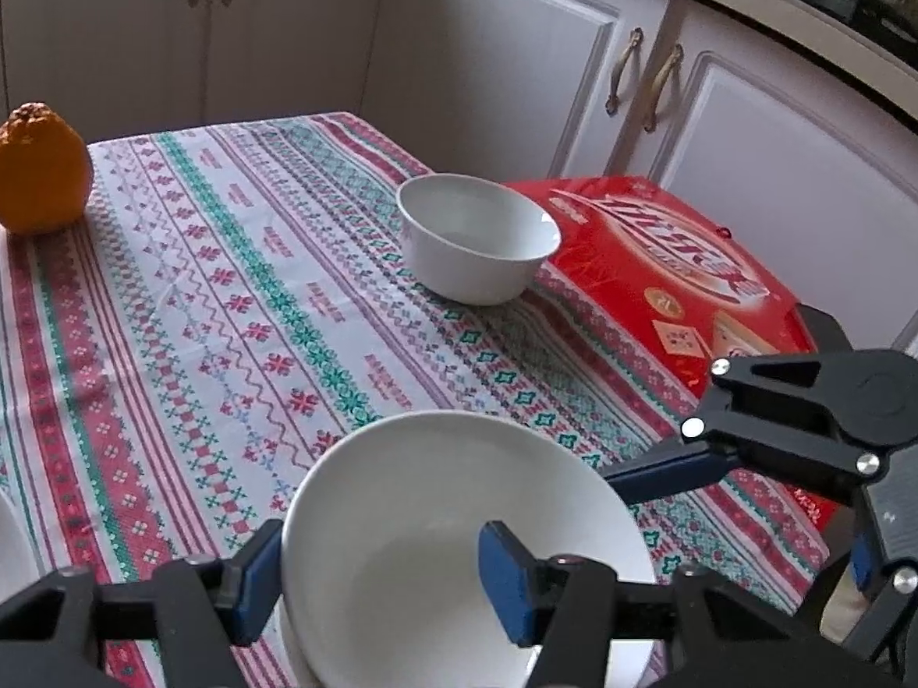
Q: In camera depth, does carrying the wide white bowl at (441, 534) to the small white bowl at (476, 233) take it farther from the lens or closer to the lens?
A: Farther.
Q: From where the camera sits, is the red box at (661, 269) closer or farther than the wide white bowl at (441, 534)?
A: Farther.
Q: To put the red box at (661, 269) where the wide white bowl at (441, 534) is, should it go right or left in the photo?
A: Left.
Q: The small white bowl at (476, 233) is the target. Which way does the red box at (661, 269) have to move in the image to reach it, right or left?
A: Left.
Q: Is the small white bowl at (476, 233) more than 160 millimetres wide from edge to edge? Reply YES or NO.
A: NO.
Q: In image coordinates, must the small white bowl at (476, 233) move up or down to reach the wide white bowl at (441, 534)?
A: Down.
